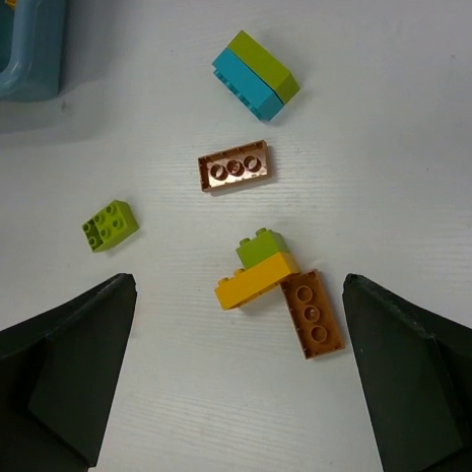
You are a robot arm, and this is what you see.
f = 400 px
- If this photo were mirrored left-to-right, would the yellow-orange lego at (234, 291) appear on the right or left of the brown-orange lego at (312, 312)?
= right
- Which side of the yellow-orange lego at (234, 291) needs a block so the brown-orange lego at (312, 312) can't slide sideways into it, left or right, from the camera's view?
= right
